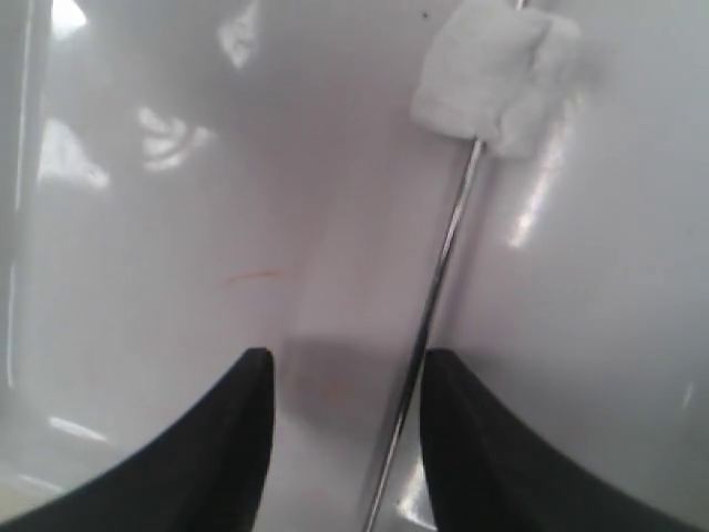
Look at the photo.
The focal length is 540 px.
Q: Camera-to-pixel column 321, row 184 range? Report lengths in inches. Roughly is fine.
A: Roughly 5 inches
Q: how about pixel column 147, row 81, is it farther than 3 inches from the camera
Write 1 for yes and 0 for no.
A: 1
Q: What distance is pixel column 304, row 507 from the camera at? Report lengths in inches. Roughly is fine.
A: Roughly 6 inches
Q: At what distance from the camera does pixel column 92, row 275 appear? Report lengths in inches. Roughly is fine.
A: Roughly 5 inches
Q: Depth to pixel column 605, row 98, please. Report lengths in inches. Roughly is fine.
A: Roughly 4 inches
